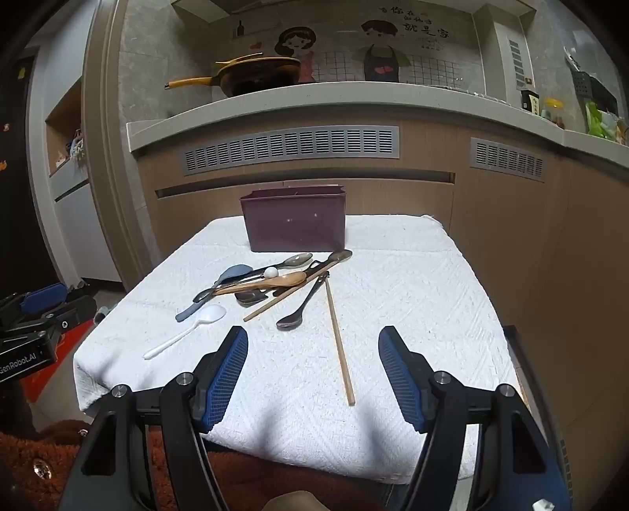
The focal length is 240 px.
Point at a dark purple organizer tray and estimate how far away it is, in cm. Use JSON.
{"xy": [291, 219], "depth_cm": 40.5}
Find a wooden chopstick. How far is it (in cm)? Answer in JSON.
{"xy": [333, 313], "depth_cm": 28.8}
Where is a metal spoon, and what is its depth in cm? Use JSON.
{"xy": [293, 320], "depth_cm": 27.6}
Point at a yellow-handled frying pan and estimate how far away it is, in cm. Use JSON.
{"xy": [250, 73], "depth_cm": 56.1}
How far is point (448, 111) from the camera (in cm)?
40.6
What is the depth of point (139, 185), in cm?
61.4
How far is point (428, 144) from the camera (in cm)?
47.2
